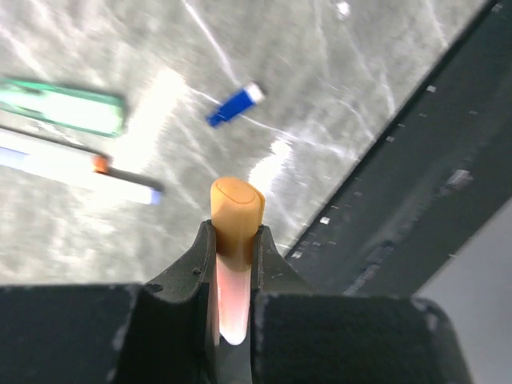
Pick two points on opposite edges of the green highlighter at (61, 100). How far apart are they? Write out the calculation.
True size ≈ 2.5 cm
Opposite edges: (57, 124), (64, 87)
Apparent size = √((64 - 57)² + (124 - 87)²) = 38 px
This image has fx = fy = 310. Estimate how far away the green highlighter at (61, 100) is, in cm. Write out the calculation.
Distance from the camera = focal length × true size / apparent size = 310 × 2.5 / 38 = 20.4 cm
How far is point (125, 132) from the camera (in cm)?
22.4
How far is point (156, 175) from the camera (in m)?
0.237
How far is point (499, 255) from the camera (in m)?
0.267
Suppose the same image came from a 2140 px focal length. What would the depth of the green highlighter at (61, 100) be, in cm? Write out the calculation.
Distance from the camera = focal length × true size / apparent size = 2140 × 2.5 / 38 = 140.8 cm
